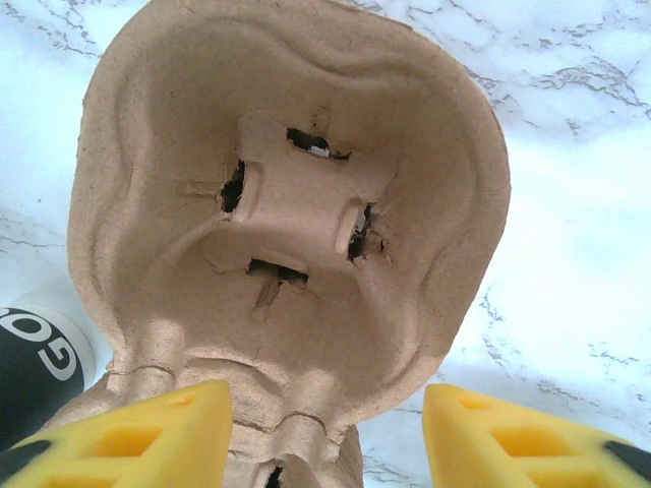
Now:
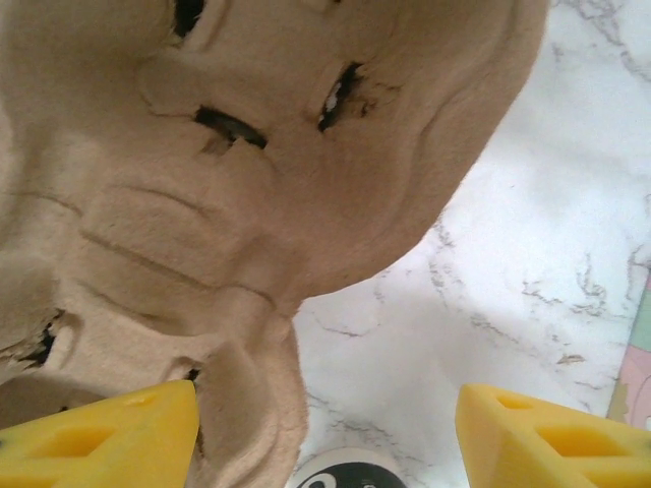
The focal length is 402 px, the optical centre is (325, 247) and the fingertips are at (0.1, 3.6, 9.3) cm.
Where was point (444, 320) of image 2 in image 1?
[509, 390]
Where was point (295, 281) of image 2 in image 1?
[339, 408]
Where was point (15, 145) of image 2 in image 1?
[126, 345]
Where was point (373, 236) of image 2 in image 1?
[396, 370]
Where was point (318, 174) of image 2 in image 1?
[355, 295]
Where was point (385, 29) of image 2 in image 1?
[389, 173]
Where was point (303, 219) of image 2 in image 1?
[342, 349]
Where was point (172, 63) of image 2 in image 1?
[225, 232]
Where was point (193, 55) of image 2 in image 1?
[240, 223]
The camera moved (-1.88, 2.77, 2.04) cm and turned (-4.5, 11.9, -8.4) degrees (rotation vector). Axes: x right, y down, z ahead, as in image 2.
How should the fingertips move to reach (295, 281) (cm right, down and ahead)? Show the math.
Same point in image 1: (339, 408)
Lens distortion: small
With the camera's turn undone = (339, 408) rotated by (4.5, -11.9, 8.4) degrees = (234, 369)
Shift in y = 369 - 281 = 88 px
Pixels from centre = 369 - 247 = 122 px
Depth = (focal length * move down - pixels from centre * move ahead) / shift = (402 * 2.77 - 122 * 2.04) / 88 = (1113.54 - 248.88) / 88 = 864.66 / 88 = 9.8 cm
Right of the camera = (x - centre x) * depth / focal length = (295 - 325) * 9.8 / 402 = -0.7 cm
Down from the camera = (y - centre y) * depth / focal length = (281 - 247) * 9.8 / 402 = 0.8 cm
Offset = (right, down, depth) - fingertips = (-0.7, 0.8, 9.8) - (0.1, 3.6, 9.3) = (-0.8, -2.8, 0.5) cm
Between the fingers? no
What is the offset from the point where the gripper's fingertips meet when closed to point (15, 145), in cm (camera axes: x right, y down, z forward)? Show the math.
Same point in image 1: (126, 345)
Lens distortion: small
With the camera's turn undone = (126, 345) rotated by (4.5, -11.9, 8.4) degrees = (0, 283)
Shift in y = 283 - 145 = 138 px
Pixels from centre = 283 - 247 = 36 px
Depth = (focal length * move down - pixels from centre * move ahead) / shift = (402 * 2.77 - 36 * 2.04) / 138 = (1113.54 - 73.44) / 138 = 1040.1 / 138 = 7.5 cm
Right of the camera = (x - centre x) * depth / focal length = (15 - 325) * 7.5 / 402 = -5.8 cm
Down from the camera = (y - centre y) * depth / focal length = (145 - 247) * 7.5 / 402 = -1.9 cm
Offset = (right, down, depth) - fingertips = (-5.8, -1.9, 7.5) - (0.1, 3.6, 9.3) = (-5.9, -5.5, -1.8) cm
Between the fingers? no
